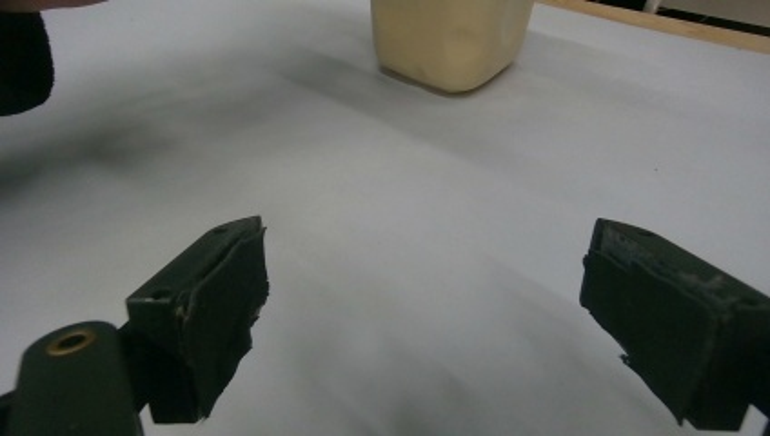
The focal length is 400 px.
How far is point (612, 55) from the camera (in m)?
0.287
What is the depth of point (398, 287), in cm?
15.5
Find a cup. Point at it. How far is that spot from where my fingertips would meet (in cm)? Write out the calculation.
Where the fingertips would meet: pixel (415, 240), depth ≈ 11.2 cm
Cup: pixel (449, 35), depth ≈ 21.8 cm
Ahead = object depth − fingertip depth = 21.8 − 11.2 = 10.6 cm
Right of the fingertips ≈ 2.7 cm
Down from the fingertips ≈ -10.7 cm
Distance = √(ahead² + right² + down²) = √(10.6² + 2.7² + (-10.7)²) = 15.3 cm
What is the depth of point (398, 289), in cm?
15.4
